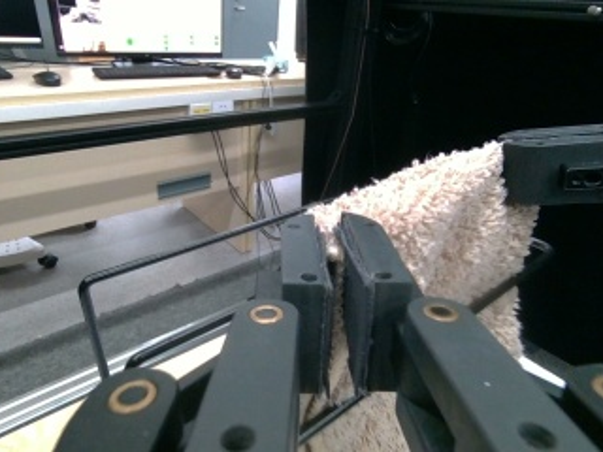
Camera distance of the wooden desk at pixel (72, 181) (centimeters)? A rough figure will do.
The depth is 122 cm.
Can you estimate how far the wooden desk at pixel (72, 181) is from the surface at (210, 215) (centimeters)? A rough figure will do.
Looks like 78 cm.
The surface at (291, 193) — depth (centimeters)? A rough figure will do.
Its depth is about 200 cm.
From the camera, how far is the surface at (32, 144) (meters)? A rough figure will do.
It's roughly 0.81 m from the lens.
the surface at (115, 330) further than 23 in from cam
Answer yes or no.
yes
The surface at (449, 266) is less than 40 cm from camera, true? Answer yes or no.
yes
